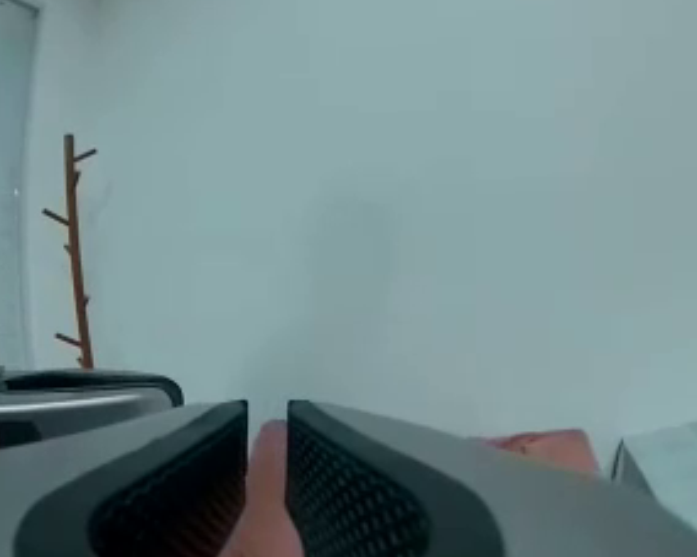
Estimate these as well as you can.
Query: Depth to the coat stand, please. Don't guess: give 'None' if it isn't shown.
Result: About 101.8 centimeters
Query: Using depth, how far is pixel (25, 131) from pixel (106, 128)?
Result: About 32.7 centimeters
